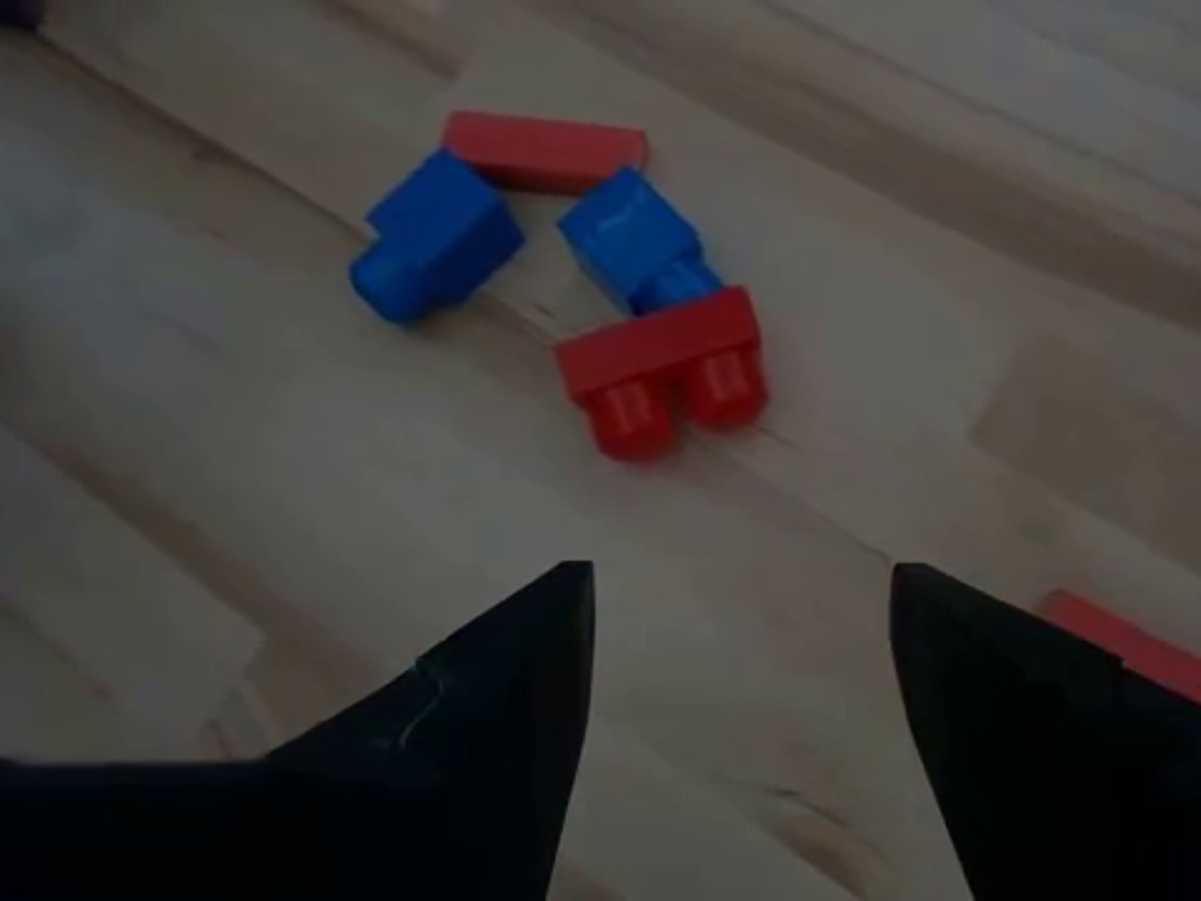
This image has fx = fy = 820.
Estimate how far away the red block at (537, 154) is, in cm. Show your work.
Actual size ~ 7.5 cm
Edge pixels: (445, 145), (642, 166)
Size in pixels = sqrt((642 - 445)**2 + (166 - 145)**2) = 198 px
Depth = focal length * actual size / size in pixels = 820 * 7.5 / 198 = 31.1 cm
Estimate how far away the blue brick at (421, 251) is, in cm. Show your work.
Actual size ~ 5.8 cm
Edge pixels: (368, 301), (491, 187)
Size in pixels = sqrt((491 - 368)**2 + (301 - 187)**2) = 168 px
Depth = focal length * actual size / size in pixels = 820 * 5.8 / 168 = 28.3 cm
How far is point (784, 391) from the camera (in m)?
0.280
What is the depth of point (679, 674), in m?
0.262
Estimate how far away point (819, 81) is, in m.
0.308
